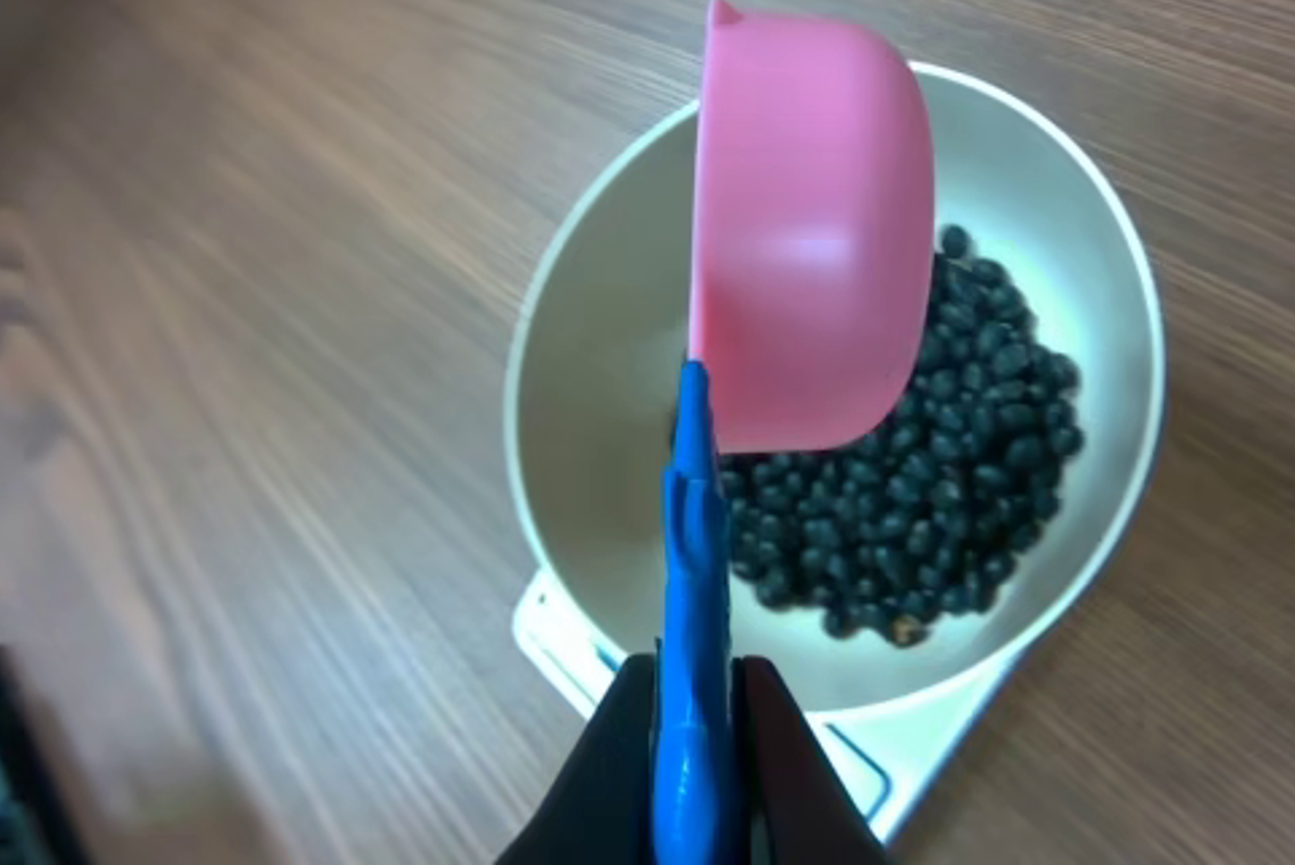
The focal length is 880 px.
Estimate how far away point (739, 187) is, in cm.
12.7
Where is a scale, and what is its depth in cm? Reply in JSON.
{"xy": [889, 747], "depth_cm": 25.8}
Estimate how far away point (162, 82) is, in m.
0.592
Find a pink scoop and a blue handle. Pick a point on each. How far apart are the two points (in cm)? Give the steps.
Pink scoop: pixel (811, 254), depth ~ 12.7 cm
Blue handle: pixel (698, 807), depth ~ 6.5 cm
Gap in the image plane ~ 5.2 cm
Depth gap = 12.7 - 6.5 = 6.2 cm
Straight-line distance = sqrt(gap in the image plane**2 + depth gap**2) = sqrt(5.2**2 + 6.2**2) = 8.1 cm
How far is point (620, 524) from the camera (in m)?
0.262
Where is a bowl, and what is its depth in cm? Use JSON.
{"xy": [1021, 189], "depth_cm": 22.4}
